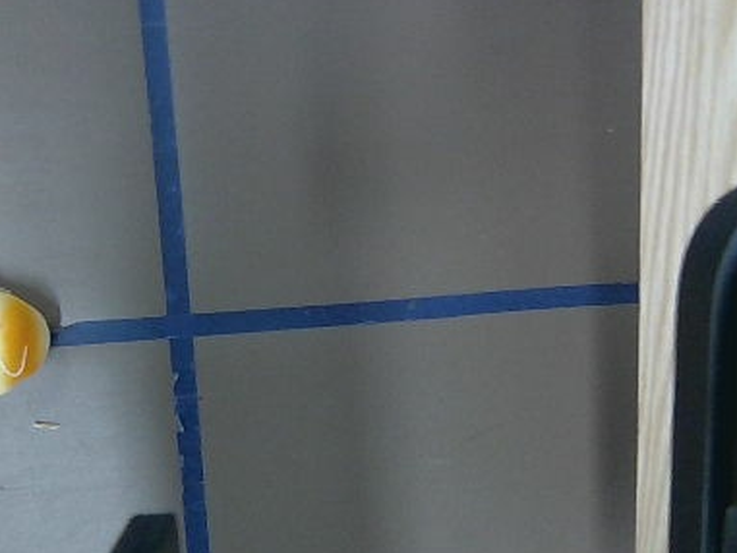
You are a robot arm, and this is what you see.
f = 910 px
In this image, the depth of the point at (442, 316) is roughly 38.8 cm.
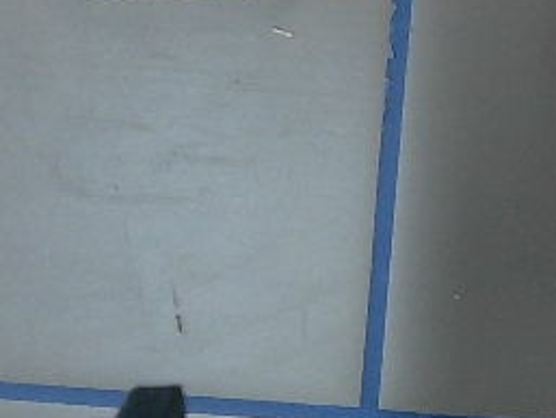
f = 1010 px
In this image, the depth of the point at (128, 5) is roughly 49.4 cm.
